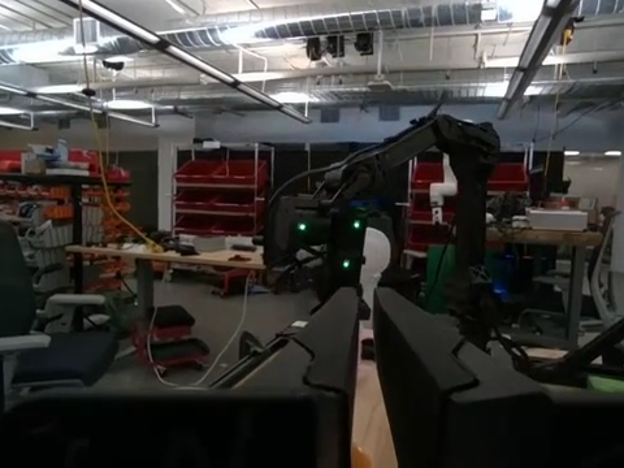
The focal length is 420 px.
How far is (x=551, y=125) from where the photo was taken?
430.8 cm

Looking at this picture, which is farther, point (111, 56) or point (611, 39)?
point (111, 56)

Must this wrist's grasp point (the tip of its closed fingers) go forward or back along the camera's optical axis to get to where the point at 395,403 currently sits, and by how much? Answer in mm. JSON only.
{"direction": "back", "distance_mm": 23}

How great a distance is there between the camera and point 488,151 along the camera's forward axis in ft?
2.214

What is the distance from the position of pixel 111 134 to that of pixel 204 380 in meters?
3.705

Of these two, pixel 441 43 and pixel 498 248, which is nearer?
pixel 498 248

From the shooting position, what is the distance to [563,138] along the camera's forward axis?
4267 millimetres

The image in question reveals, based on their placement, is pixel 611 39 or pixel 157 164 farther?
pixel 157 164

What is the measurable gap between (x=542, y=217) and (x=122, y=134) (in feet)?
15.120

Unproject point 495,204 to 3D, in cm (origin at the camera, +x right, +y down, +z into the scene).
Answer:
(103.0, -16.3, 229.9)

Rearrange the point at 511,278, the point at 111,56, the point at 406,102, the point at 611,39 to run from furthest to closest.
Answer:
the point at 406,102
the point at 111,56
the point at 611,39
the point at 511,278

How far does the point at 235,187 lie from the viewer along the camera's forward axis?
436.2 cm

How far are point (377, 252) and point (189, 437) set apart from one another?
2.660 meters

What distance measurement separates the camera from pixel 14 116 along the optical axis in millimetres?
4958

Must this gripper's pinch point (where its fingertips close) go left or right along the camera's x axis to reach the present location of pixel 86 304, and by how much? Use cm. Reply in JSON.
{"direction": "left", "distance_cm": 113.4}

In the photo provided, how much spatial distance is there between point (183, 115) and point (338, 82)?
6.187ft

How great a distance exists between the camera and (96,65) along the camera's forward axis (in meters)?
4.563

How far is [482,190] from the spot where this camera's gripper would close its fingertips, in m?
0.661

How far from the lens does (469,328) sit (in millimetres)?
711

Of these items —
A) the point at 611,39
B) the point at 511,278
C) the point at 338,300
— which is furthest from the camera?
the point at 611,39

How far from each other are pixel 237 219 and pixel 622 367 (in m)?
3.917

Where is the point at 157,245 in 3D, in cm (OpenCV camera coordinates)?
(-94.6, 6.9, 264.2)

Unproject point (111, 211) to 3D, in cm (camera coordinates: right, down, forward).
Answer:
(-138.5, -15.6, 297.6)

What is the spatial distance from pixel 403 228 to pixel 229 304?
1.697 m

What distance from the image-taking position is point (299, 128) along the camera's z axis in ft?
15.986

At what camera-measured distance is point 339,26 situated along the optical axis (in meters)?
3.259

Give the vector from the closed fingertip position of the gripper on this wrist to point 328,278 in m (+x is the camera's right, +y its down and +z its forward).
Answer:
(0.009, 0.046, 0.511)
